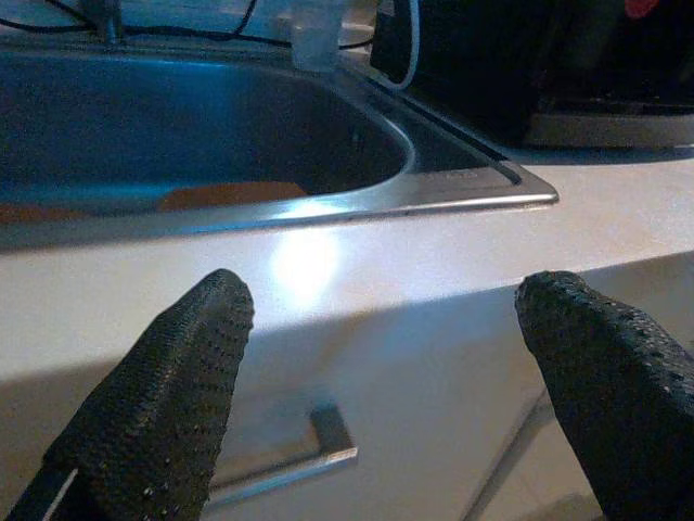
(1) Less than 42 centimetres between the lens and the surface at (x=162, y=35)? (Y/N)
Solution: N.
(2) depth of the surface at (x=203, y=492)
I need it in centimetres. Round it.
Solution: About 7 centimetres.
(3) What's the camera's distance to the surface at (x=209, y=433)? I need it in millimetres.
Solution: About 76 millimetres.
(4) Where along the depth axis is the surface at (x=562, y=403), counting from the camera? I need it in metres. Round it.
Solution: About 0.09 metres.
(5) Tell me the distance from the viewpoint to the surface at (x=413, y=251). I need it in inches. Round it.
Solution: About 8 inches.
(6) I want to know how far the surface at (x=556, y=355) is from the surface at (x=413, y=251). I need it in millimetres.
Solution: About 110 millimetres.
